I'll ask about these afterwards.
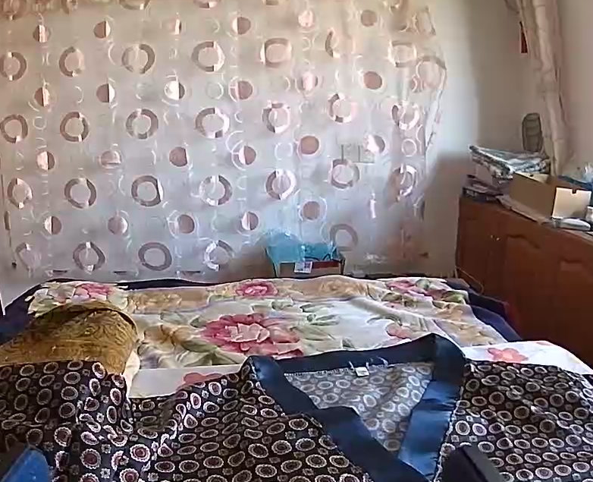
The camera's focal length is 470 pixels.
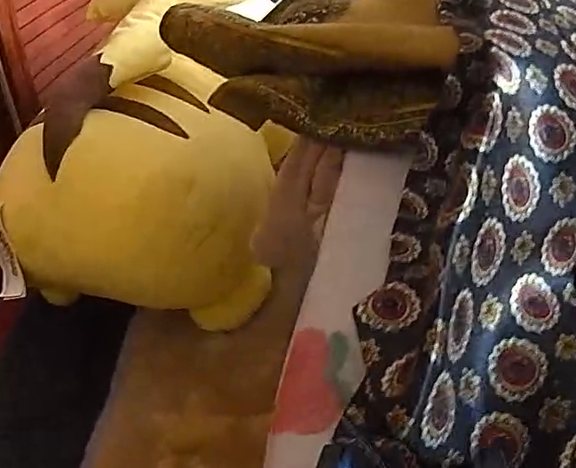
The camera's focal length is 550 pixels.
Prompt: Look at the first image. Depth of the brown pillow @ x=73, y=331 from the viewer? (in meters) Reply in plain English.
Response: That's 0.44 metres.

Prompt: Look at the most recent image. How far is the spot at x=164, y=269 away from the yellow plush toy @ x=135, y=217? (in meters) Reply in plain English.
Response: About 0.05 metres, straight-line.

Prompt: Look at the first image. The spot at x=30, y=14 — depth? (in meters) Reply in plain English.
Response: About 1.72 metres from the camera.

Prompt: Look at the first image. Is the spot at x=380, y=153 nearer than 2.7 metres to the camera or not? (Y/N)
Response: Y.

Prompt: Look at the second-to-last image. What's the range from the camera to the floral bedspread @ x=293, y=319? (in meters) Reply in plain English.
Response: It's roughly 1.23 metres from the lens.

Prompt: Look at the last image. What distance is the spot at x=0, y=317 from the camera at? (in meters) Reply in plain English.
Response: About 0.52 metres.

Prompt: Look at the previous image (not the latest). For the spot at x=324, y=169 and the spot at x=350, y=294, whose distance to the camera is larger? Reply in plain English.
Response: Looks like the spot at x=324, y=169.

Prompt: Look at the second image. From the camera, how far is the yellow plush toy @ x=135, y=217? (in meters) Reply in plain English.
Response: About 0.36 metres from the camera.

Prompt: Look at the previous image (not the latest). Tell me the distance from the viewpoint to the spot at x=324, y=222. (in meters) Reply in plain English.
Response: The camera is 2.16 metres from the spot at x=324, y=222.

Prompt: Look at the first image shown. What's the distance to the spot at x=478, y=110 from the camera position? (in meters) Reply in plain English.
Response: 2.18 metres.

